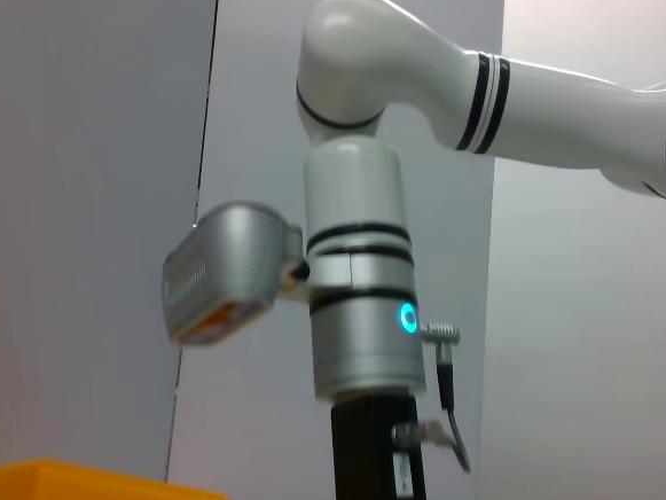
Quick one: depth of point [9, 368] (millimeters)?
about 624mm
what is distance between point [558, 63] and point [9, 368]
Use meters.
about 2.70m
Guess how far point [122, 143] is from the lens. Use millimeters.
about 772mm
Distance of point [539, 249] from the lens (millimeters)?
about 2639mm
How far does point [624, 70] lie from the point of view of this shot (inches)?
about 112in
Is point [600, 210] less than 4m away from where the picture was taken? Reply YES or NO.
YES
